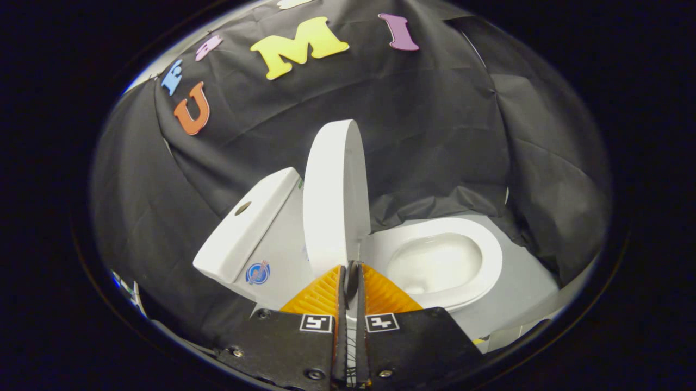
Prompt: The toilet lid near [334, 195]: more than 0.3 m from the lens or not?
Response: no

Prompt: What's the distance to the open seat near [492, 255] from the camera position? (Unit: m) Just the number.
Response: 0.330

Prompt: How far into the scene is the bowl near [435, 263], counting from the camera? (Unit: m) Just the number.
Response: 0.492

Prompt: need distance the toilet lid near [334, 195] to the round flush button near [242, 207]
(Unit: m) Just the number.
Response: 0.311

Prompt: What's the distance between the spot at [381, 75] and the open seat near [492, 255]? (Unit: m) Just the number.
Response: 0.905

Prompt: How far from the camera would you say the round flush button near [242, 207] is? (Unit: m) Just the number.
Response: 0.337

